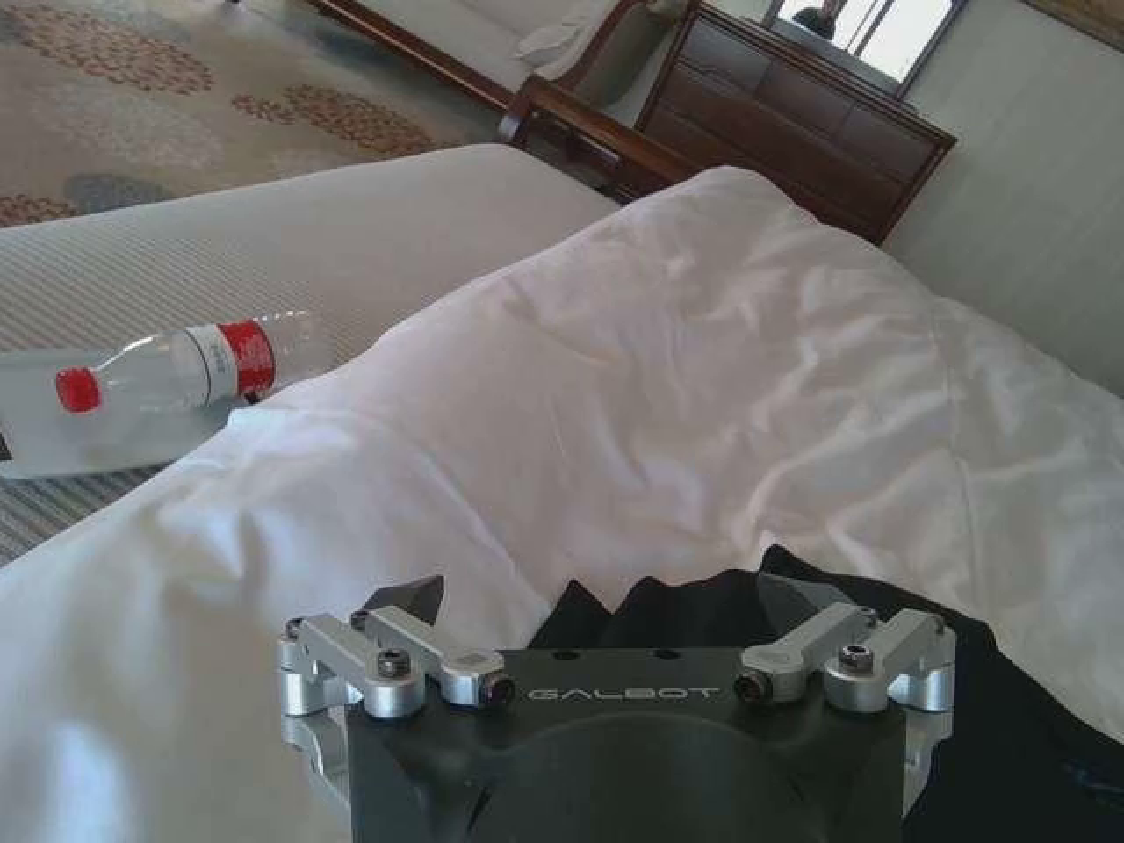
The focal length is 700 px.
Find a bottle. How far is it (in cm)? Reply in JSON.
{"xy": [194, 367], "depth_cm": 53.9}
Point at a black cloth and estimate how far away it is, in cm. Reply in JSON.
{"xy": [1021, 771], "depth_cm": 36.2}
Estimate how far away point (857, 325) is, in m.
0.94
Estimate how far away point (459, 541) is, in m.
0.33
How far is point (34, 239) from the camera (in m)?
0.67
